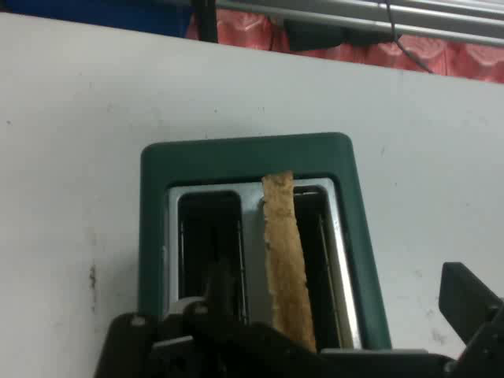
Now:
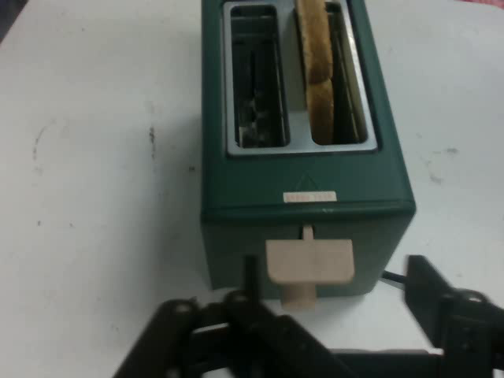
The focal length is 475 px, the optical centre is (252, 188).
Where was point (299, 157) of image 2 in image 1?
out of view
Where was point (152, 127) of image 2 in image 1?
[93, 267]
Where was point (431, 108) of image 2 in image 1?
[430, 232]
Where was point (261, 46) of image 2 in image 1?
[223, 221]
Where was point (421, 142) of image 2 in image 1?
[420, 282]
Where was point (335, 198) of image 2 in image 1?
out of view
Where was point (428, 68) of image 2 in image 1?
[425, 176]
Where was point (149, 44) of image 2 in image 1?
[91, 144]
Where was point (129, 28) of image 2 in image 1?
[67, 122]
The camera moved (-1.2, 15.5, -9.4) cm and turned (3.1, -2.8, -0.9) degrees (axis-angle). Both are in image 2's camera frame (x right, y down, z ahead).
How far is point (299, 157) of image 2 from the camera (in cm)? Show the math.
In image 1: out of view, so can't triangulate
Depth ≈ 29.1 cm
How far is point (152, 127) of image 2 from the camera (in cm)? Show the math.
In image 1: (93, 267)
Lens distortion: small
With the camera's turn undone = (93, 267) rotated by (-3.1, 2.8, 0.9) degrees = (116, 290)
Shift in y = 290 - 127 = 163 px
Pixels from centre = 290 - 188 = 102 px
Depth = (focal length × move down - pixels from centre × move ahead) / shift = (475 × 15.5 - 102 × (-9.4)) / 163 = (7362.5 - (-958.8)) / 163 = 8321.3 / 163 = 51.1 cm
